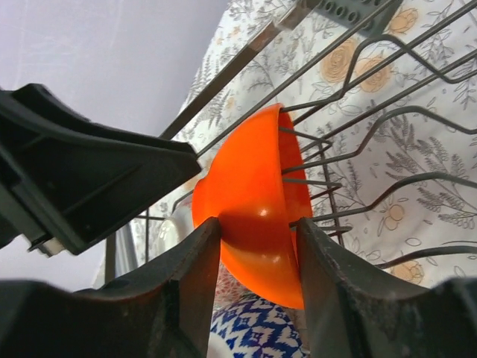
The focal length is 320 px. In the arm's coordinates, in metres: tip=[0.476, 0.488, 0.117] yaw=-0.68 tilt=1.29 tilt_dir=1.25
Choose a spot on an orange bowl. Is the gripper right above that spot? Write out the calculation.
Orange bowl: pixel (243, 194)
Spot straight below the gripper: (384, 234)
Error right in the image ~ 0.008 m (measured in the arm's xy plane; from this camera angle, the point appears left of the landing spot)
Error up in the image ~ 0.009 m
Image right, in the arm's axes = (cos(yaw), sin(yaw)) = (cos(-0.68), sin(-0.68)) = (0.778, -0.629)
Image up, in the arm's axes = (-sin(yaw), cos(yaw)) = (0.629, 0.778)
Move = error right * image right + error up * image up = 0.008 * (0.778, -0.629) + 0.009 * (0.629, 0.778) = (0.012, 0.002) m
Target = tip + move = (0.476, 0.488) + (0.012, 0.002) = (0.488, 0.490) m
Distance to move = sqrt(0.012**2 + 0.002**2) = 0.012 m
Lined up (within 0.02 m)? 0.012 < 0.02, so yes
